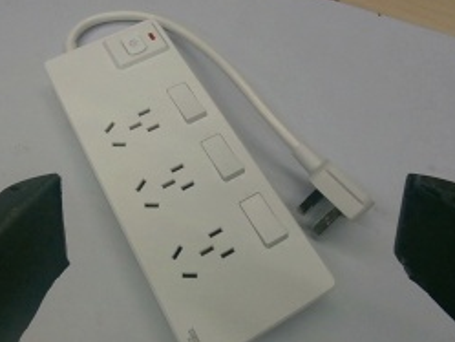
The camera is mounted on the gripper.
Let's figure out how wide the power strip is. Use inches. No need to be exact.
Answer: 3
